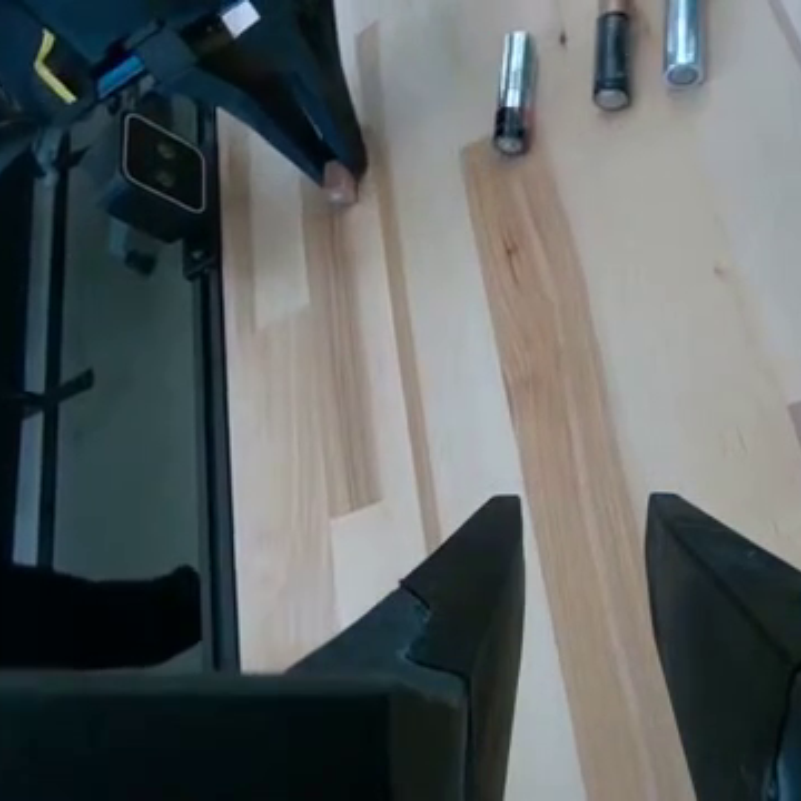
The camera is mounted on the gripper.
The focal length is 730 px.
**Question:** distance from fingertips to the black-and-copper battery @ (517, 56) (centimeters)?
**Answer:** 25.0 centimetres

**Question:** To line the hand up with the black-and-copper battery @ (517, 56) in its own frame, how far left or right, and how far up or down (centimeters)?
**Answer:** left by 0.7 centimetres and up by 8.6 centimetres

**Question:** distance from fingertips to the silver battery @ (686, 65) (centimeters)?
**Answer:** 20.9 centimetres

